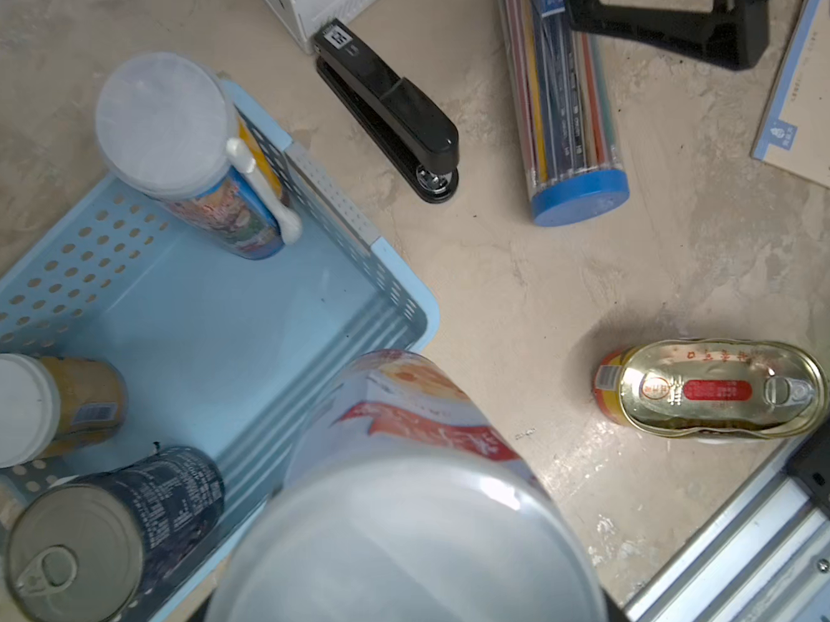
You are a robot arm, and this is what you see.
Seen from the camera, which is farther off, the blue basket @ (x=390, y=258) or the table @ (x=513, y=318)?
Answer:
the table
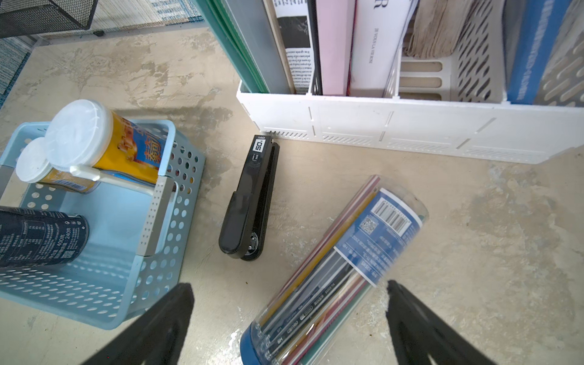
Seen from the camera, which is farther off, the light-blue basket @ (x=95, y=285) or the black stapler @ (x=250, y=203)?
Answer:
the light-blue basket
